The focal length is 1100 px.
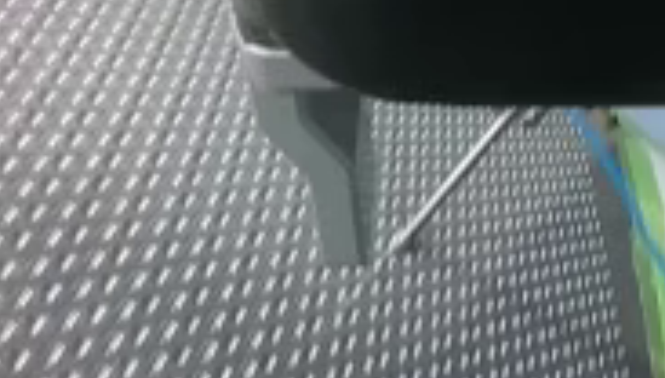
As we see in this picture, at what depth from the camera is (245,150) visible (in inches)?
24.70

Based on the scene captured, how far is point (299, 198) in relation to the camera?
62.4 cm

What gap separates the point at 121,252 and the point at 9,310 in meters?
0.07

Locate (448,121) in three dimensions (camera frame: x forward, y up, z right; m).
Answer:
(0.797, 0.049, 0.084)

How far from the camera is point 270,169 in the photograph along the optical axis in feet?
2.06

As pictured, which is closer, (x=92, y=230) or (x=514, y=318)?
(x=92, y=230)

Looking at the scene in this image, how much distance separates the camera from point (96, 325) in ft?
1.55

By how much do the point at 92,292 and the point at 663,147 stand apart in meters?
0.70

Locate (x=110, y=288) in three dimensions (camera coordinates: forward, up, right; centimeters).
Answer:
(49.6, -4.3, -9.5)

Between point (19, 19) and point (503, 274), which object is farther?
point (503, 274)

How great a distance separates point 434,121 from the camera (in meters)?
0.78

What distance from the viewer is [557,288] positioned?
71.7 centimetres

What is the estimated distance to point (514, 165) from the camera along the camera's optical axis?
0.81m

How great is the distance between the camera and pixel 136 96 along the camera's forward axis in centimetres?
60.6

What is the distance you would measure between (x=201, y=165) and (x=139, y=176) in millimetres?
44

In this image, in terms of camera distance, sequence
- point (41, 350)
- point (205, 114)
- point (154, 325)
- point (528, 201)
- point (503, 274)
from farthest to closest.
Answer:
point (528, 201) > point (503, 274) > point (205, 114) > point (154, 325) > point (41, 350)

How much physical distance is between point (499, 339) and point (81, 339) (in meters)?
0.26
